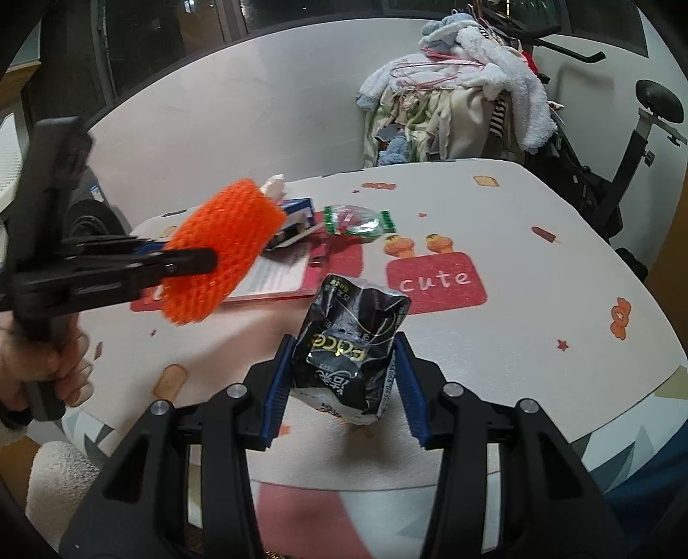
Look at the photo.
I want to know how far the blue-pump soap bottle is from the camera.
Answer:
I'd need a view that shows the blue-pump soap bottle, and this one doesn't.
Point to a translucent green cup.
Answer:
This image doesn't seem to have a translucent green cup in it.
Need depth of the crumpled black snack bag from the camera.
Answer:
~11.2 centimetres
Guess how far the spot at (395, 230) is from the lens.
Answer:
~32.3 centimetres
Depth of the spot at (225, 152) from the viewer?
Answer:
~101.0 centimetres
